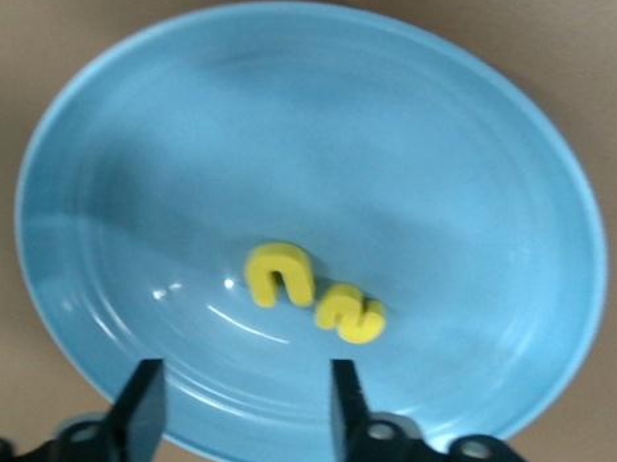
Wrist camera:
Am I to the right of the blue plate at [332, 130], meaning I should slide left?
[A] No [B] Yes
[A]
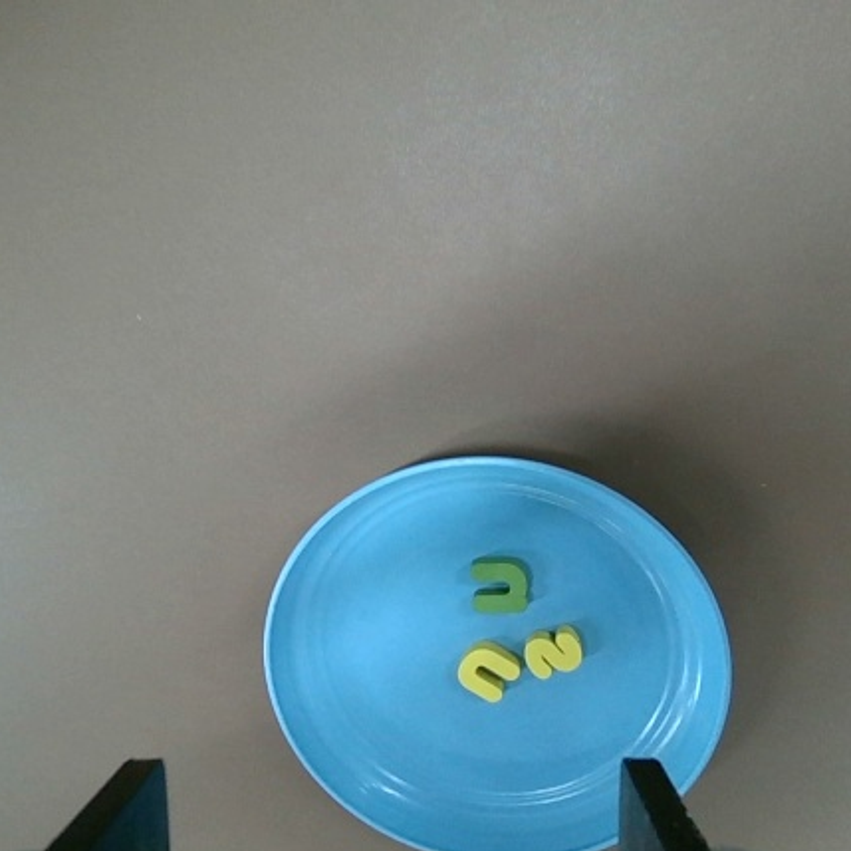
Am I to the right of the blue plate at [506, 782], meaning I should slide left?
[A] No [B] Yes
[A]
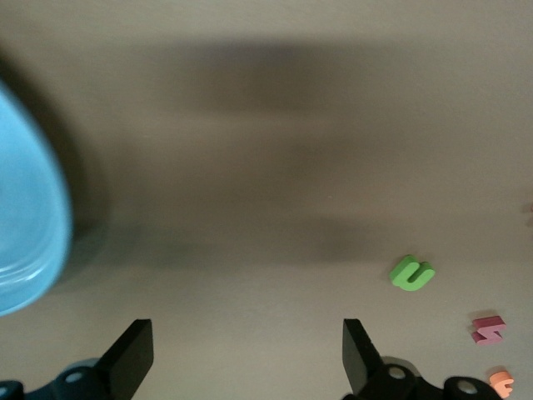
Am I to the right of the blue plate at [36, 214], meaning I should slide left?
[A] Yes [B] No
[A]
